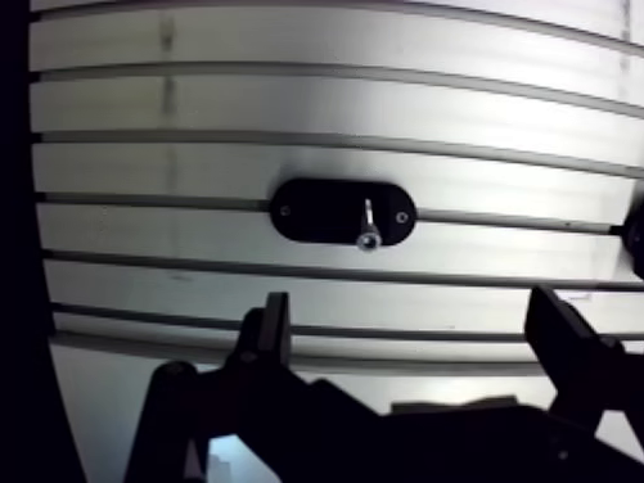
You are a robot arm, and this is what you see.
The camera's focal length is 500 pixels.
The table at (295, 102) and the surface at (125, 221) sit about 16.1cm from each other.
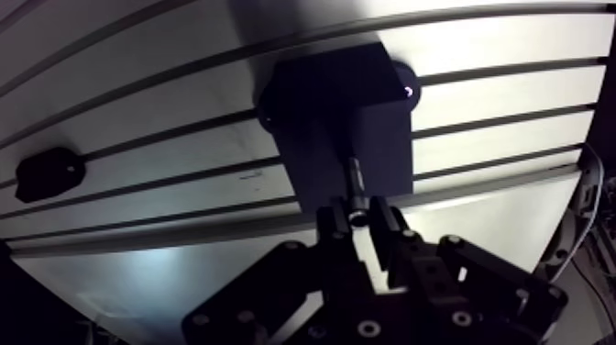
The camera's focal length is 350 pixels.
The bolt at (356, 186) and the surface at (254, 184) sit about 15.2cm from each other.
